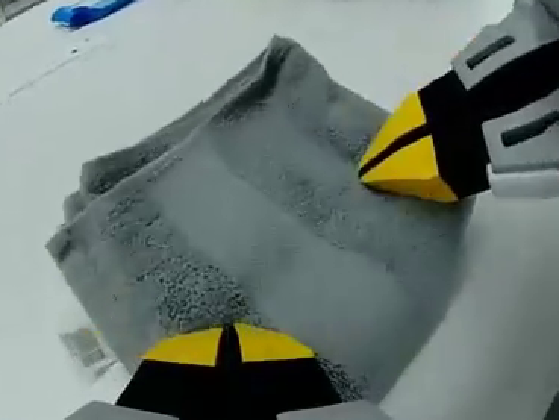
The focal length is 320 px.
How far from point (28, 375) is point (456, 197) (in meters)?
0.228

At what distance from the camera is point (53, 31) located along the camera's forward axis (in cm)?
40.1

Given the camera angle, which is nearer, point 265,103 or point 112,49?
point 265,103

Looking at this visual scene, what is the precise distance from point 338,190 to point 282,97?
0.062 metres

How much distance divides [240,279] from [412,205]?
91 mm

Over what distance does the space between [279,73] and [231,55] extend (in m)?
0.149

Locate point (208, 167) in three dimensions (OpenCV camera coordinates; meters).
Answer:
(-0.036, -0.021, 0.158)

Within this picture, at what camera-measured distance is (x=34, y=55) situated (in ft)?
1.131

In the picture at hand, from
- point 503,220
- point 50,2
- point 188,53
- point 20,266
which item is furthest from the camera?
point 50,2

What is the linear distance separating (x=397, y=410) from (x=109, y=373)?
0.137 m

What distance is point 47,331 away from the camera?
13.4 centimetres

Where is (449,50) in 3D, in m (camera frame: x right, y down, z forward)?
(0.216, -0.186, 0.319)

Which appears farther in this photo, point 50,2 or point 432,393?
point 50,2

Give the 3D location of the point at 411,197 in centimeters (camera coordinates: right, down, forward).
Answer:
(6.7, -0.5, 15.3)

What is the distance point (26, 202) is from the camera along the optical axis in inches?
7.27

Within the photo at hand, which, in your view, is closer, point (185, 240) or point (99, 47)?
point (185, 240)

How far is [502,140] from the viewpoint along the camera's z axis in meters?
0.096

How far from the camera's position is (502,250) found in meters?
0.168

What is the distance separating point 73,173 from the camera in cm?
20.1

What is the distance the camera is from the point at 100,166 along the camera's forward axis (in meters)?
0.150

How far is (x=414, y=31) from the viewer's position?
1.134 feet

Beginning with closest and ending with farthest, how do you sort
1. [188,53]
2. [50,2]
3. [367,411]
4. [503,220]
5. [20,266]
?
[367,411], [20,266], [503,220], [188,53], [50,2]

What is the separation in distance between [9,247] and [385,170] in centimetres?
23.8
